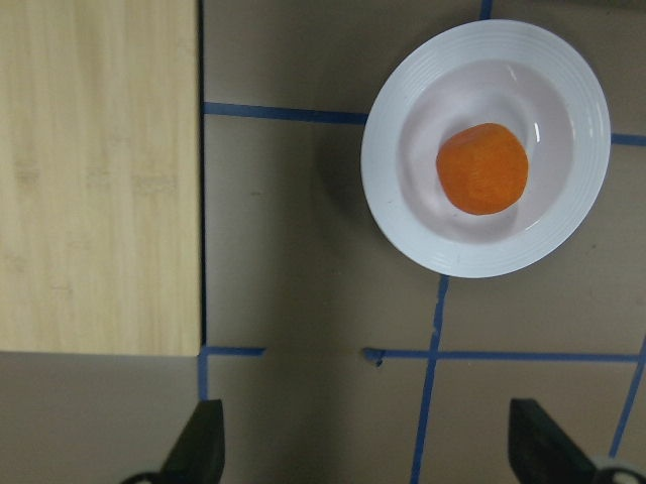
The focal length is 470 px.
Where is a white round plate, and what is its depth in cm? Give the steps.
Position in the image: (506, 73)
Endpoints: (392, 242), (579, 55)
Size in pixels = √((579 − 392)² + (242 − 55)²) = 264 px
Actual size ≈ 23.5 cm
Depth = focal length × actual size / size in pixels = 470 × 23.5 / 264 = 41.8 cm
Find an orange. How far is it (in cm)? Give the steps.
Position in the image: (482, 165)
Endpoints: (444, 189), (523, 150)
Size in pixels = √((523 − 444)² + (189 − 150)²) = 88 px
Actual size ≈ 7.4 cm
Depth = focal length × actual size / size in pixels = 470 × 7.4 / 88 = 39.5 cm
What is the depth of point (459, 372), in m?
0.53
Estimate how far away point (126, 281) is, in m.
0.45
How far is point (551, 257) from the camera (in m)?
0.50
